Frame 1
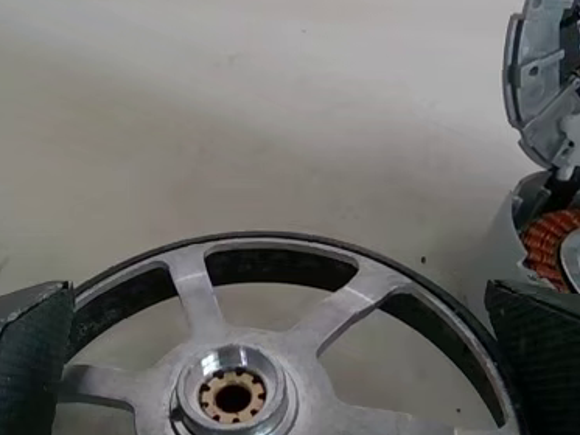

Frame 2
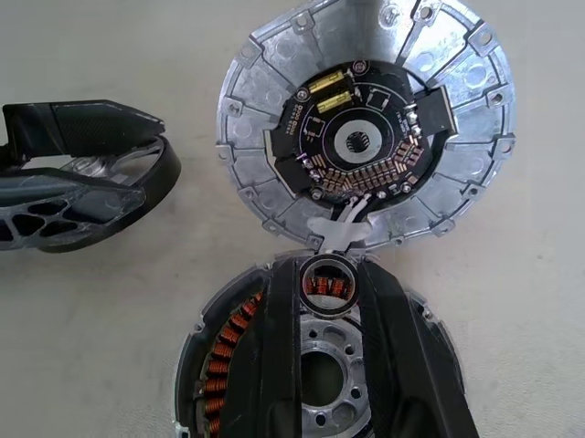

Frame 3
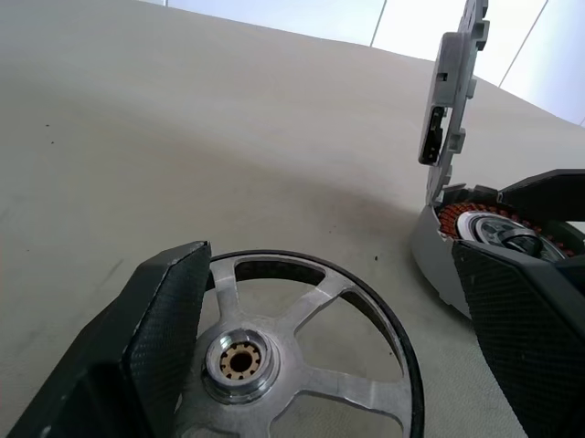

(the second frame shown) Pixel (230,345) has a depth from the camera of 115 mm.
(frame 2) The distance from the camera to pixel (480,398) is 111 mm.
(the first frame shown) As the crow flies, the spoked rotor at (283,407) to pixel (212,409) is 10 mm.
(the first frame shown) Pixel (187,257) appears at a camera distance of 108 mm.
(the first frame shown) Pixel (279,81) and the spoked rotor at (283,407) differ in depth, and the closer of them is the spoked rotor at (283,407).
